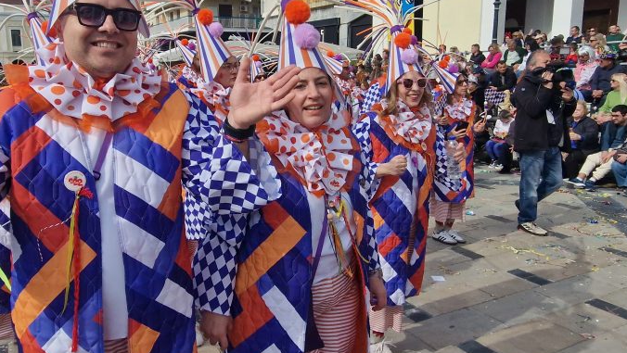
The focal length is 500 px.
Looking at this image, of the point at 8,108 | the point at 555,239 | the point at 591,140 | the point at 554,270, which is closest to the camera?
the point at 8,108

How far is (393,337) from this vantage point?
3.69m

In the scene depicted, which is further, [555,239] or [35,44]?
[555,239]

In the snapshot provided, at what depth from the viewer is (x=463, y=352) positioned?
11.5ft

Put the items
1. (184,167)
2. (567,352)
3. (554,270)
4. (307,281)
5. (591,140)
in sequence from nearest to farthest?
(184,167) → (307,281) → (567,352) → (554,270) → (591,140)

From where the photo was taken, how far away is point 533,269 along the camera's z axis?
16.6 feet

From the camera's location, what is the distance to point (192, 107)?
1722 millimetres

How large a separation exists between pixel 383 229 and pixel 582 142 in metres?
7.21

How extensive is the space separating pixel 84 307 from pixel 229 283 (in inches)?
23.9

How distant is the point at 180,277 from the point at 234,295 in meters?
0.45

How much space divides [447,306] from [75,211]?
11.3 feet

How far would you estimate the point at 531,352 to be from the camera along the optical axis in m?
3.55

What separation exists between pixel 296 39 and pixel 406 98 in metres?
1.58

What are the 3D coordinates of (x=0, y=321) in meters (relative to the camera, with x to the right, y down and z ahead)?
(-1.87, 0.86, 2.95)

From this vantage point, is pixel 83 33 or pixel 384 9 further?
pixel 384 9

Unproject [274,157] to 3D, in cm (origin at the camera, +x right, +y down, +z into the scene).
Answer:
(-16, -8, 202)

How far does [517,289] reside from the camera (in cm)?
458

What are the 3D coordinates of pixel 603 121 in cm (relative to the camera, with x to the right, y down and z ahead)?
(514, -100, 927)

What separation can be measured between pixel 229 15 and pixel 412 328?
117 feet

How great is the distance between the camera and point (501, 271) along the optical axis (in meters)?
5.00

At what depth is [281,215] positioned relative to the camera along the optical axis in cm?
198

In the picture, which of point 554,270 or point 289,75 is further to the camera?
point 554,270

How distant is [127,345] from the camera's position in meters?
1.57
